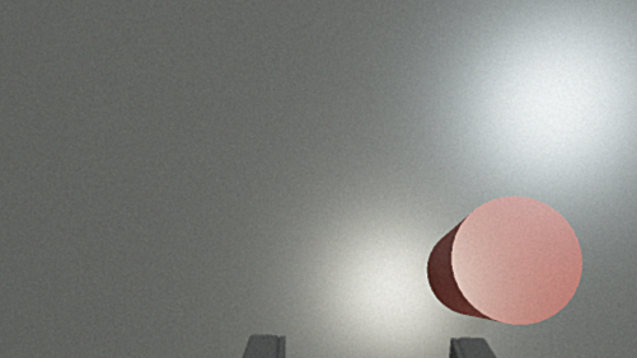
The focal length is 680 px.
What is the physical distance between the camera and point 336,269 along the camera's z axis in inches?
10.17

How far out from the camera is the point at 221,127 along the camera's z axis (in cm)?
27.2

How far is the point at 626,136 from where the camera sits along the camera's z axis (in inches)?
10.17

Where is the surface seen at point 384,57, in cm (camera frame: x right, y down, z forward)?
(2.6, -4.8, 27.1)

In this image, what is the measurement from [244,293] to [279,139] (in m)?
0.062

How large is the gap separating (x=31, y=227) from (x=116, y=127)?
5.2 cm

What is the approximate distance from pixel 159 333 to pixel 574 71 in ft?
0.621

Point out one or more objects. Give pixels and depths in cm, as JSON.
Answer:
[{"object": "cylinder", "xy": [507, 263], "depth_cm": 17.3}]

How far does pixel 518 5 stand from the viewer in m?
0.271

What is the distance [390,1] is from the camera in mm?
275

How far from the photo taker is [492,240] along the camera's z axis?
6.86 inches

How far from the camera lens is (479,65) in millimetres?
268

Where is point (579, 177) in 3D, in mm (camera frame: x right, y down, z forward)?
(99, -1, 257)

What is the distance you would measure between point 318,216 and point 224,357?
0.210 feet

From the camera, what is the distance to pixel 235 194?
0.266 metres
